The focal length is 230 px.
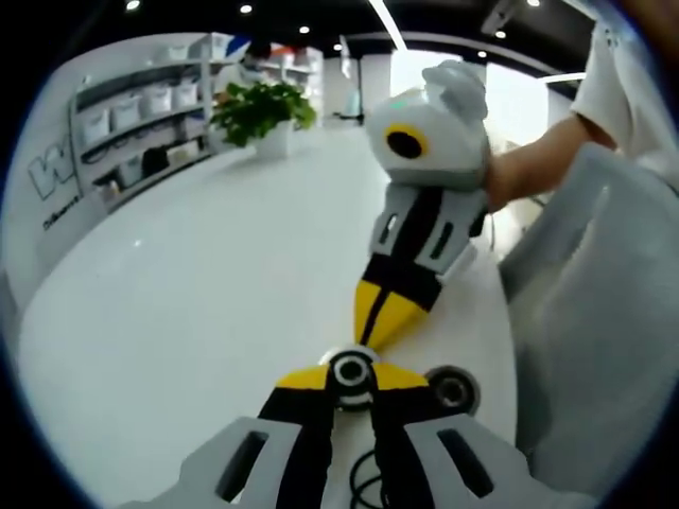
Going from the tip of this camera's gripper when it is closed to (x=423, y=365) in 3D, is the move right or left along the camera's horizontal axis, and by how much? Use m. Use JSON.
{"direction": "right", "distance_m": 0.050}

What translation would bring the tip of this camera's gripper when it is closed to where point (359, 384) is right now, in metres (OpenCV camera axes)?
(0.004, 0.013, 0.001)

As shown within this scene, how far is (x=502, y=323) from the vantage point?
15.6 centimetres

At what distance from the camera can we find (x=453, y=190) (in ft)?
0.442

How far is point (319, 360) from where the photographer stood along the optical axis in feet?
0.474

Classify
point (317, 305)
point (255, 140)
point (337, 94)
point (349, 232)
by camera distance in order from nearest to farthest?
point (317, 305)
point (349, 232)
point (255, 140)
point (337, 94)

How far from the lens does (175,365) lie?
13.0 centimetres

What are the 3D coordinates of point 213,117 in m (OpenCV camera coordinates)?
(-0.455, -0.492, 0.557)

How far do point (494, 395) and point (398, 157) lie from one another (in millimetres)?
173

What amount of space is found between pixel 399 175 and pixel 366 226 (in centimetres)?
14.1

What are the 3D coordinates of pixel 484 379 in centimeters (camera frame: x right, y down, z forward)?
(9.7, 8.3, 12.2)

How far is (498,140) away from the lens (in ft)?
11.799

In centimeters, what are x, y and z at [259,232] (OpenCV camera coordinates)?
(-11.8, -3.8, 28.8)

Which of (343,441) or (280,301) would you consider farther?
(280,301)

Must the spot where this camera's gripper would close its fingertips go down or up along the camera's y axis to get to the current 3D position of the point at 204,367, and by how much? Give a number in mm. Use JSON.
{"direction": "down", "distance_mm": 23}

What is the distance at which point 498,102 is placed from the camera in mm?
3112

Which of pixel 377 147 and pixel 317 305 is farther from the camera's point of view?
pixel 317 305

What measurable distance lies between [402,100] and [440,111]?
23 millimetres

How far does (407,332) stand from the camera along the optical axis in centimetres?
16.1

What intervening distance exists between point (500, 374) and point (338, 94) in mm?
5280

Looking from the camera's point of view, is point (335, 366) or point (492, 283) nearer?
point (335, 366)

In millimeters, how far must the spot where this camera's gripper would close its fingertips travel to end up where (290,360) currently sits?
53

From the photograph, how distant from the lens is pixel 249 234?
11.21 inches

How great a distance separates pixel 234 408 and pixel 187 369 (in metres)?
0.056

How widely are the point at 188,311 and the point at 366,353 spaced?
0.569ft

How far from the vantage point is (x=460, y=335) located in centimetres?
15.4

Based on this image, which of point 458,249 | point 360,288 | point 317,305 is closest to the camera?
point 458,249
